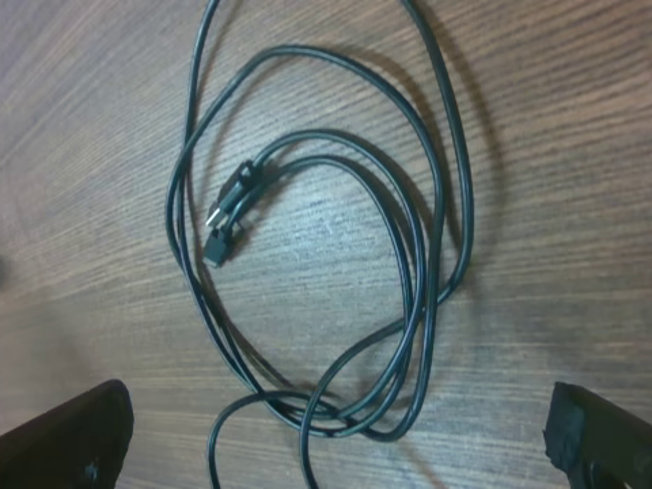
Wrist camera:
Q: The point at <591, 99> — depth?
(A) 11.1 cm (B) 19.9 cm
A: (A)
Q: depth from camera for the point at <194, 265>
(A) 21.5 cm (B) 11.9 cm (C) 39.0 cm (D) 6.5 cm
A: (A)
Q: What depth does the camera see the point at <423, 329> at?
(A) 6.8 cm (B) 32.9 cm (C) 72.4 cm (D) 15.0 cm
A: (D)
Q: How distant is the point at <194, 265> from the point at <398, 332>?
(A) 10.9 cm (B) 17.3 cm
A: (A)
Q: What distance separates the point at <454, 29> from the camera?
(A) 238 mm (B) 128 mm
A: (B)
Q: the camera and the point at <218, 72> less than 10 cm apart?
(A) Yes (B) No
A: (B)
